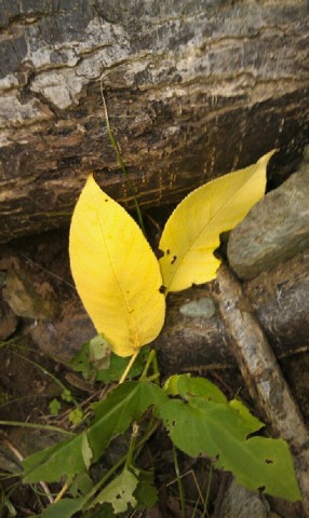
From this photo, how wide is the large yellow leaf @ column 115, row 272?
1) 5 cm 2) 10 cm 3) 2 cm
1)
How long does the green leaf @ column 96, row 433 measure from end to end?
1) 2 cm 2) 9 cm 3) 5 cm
2)
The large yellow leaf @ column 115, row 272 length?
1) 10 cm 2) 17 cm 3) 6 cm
1)
